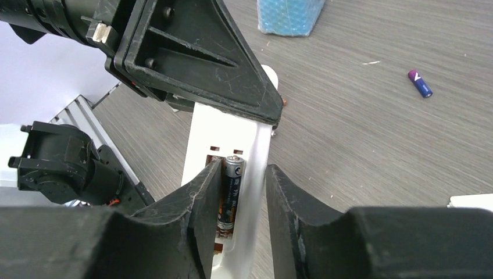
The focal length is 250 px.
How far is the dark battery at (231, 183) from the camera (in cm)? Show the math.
True size ≈ 4.3 cm
Endpoints: (226, 234), (234, 156)
Size in the image = √((234 − 226)² + (234 − 156)²) = 78 px
Distance = focal length × true size ÷ size in the image = 250 × 4.3 ÷ 78 = 13.8 cm
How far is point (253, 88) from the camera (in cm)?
13.6
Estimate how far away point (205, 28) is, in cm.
13.8
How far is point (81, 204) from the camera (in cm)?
38.7
